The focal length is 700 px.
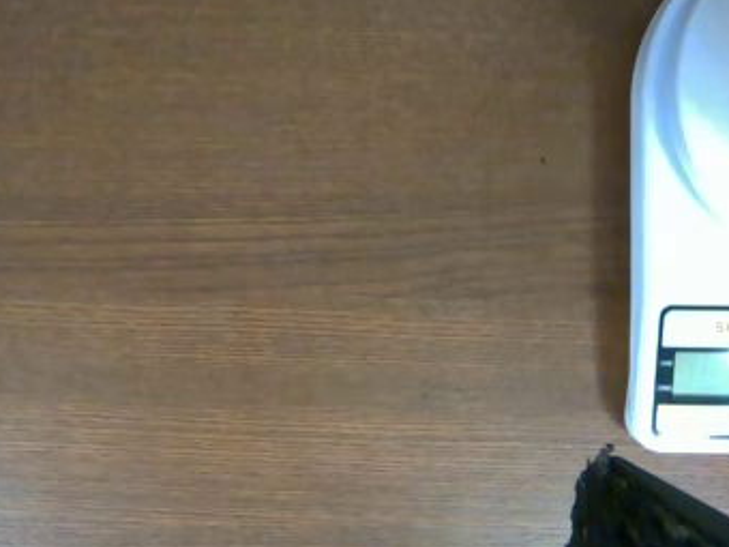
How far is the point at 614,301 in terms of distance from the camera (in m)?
0.325

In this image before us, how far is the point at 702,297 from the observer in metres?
0.306

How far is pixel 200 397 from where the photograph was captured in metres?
0.301

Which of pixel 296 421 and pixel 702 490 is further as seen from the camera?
pixel 702 490

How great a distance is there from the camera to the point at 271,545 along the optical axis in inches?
12.03

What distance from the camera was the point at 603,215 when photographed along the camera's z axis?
12.75 inches

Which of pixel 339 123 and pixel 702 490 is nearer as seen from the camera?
pixel 339 123

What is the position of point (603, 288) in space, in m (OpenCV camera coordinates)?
(0.103, 0.006, 0.324)

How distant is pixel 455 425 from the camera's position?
0.316 meters

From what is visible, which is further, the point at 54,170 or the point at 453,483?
the point at 453,483

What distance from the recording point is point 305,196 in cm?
30.6

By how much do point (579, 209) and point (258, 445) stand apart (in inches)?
6.91

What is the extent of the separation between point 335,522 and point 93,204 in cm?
17.5

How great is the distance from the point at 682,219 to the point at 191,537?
24.6 cm

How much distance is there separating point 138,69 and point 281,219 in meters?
0.093

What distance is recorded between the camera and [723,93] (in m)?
0.287

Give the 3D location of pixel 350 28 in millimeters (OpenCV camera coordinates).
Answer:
(-7, -109, 309)
